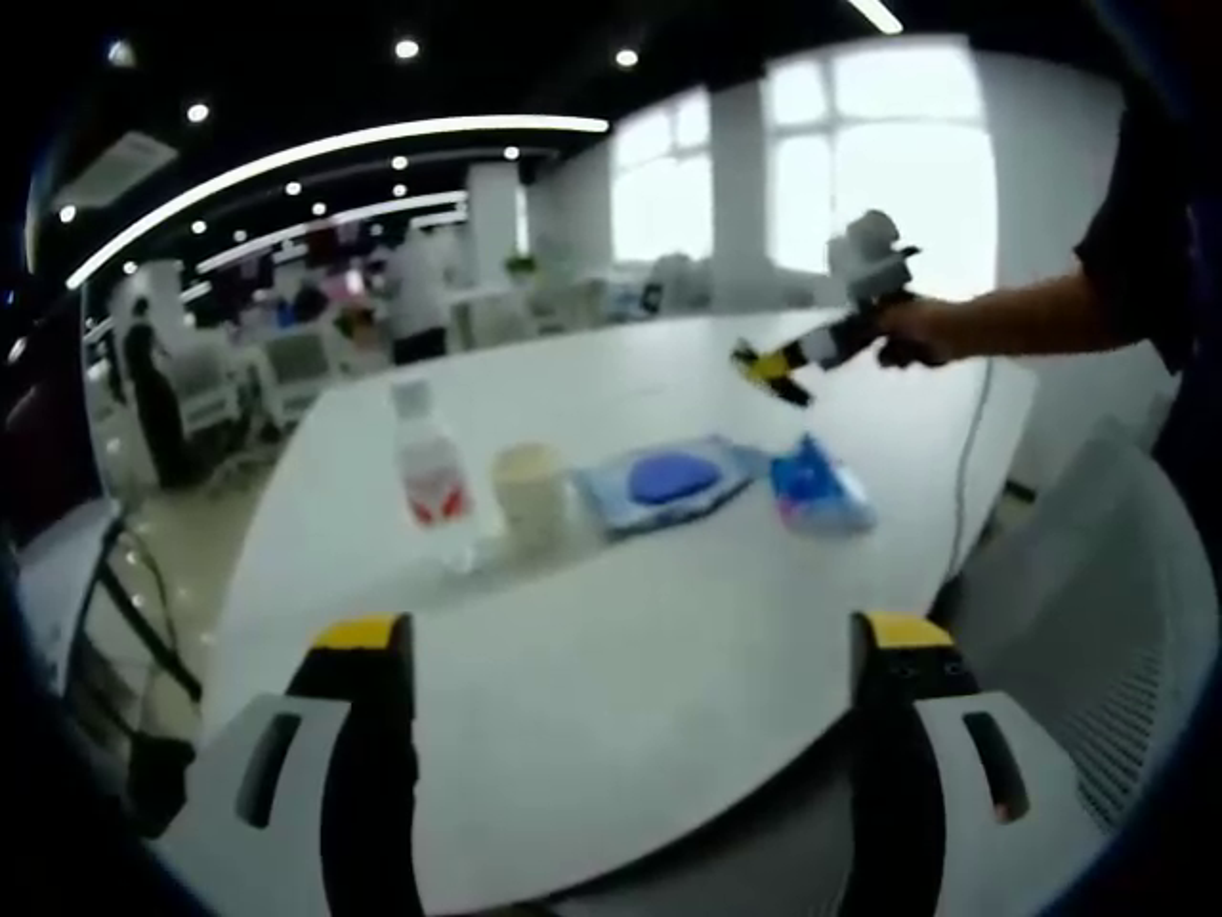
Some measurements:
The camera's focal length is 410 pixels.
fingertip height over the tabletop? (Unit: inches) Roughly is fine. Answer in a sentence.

To bring its tips level with the tabletop, the hand must descend 6 inches.

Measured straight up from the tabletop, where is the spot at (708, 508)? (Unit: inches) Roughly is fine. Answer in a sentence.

The spot at (708, 508) is 0 inches above the tabletop.

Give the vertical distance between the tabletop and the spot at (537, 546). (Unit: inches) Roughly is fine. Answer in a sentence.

Relative to the tabletop, the height of the spot at (537, 546) is 0 inches.

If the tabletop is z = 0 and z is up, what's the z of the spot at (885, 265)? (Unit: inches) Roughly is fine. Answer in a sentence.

Measured up from the tabletop, the spot at (885, 265) is at 10 inches.

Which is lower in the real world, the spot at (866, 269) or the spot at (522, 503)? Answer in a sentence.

The one that's lower is the spot at (522, 503).

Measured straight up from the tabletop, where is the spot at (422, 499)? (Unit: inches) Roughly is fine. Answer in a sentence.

Relative to the tabletop, the height of the spot at (422, 499) is 3 inches.

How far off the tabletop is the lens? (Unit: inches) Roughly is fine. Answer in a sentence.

The camera is 10 inches above the tabletop.

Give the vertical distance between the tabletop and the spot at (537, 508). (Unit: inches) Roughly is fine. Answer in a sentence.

Measured up from the tabletop, the spot at (537, 508) is at 2 inches.

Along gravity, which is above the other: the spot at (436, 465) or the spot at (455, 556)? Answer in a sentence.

The one that's higher is the spot at (436, 465).

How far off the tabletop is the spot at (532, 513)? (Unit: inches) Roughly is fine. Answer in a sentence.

Relative to the tabletop, the height of the spot at (532, 513) is 2 inches.

